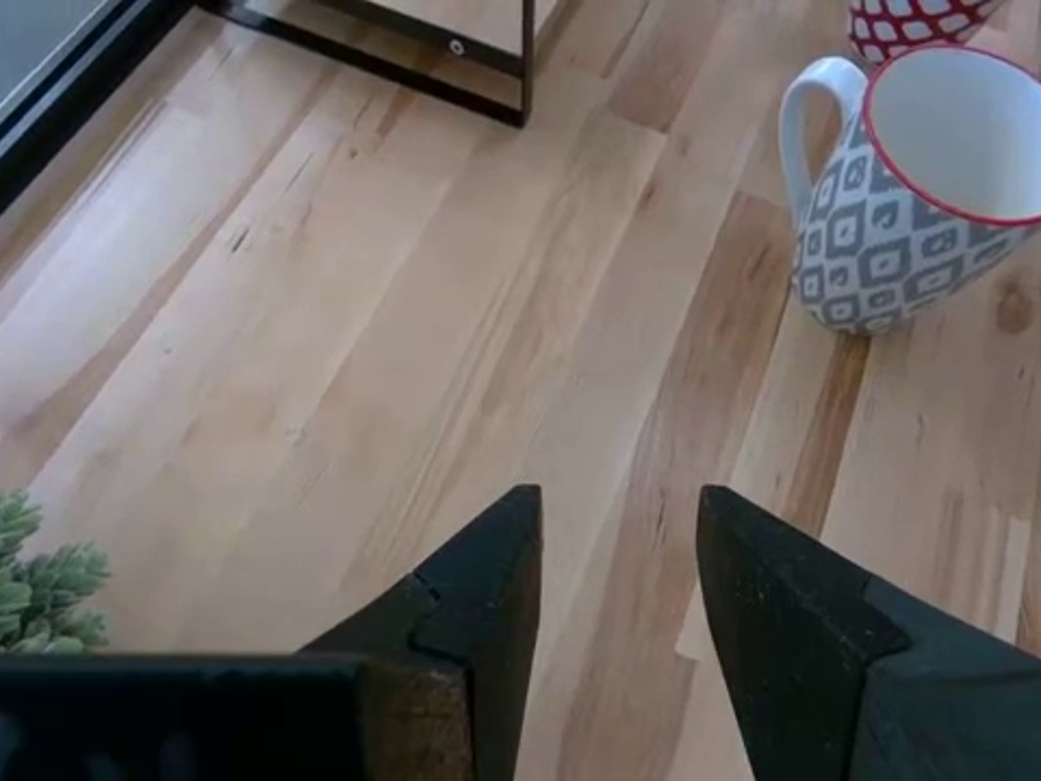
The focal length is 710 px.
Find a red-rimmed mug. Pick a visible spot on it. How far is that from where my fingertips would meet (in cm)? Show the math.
Where the fingertips would meet: pixel (632, 518), depth ≈ 11.0 cm
Red-rimmed mug: pixel (955, 170), depth ≈ 29.4 cm
Ahead = object depth - fingertip depth = 29.4 - 11.0 = 18.4 cm
Right of the fingertips ≈ 15.4 cm
Down from the fingertips ≈ -11.4 cm
Distance = √(ahead² + right² + down²) = √(18.4² + 15.4² + (-11.4)²) = 26.6 cm
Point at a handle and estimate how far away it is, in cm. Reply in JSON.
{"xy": [833, 74], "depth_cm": 27.4}
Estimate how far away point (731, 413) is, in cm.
31.9
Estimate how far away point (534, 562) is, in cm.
9.0
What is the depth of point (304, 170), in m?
0.352
